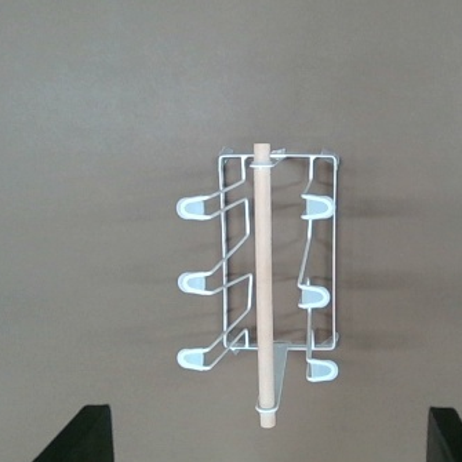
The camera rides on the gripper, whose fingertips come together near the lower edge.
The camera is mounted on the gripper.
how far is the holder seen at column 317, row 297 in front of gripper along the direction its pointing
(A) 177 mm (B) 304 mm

(B)

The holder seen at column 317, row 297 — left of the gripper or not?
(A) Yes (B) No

(B)

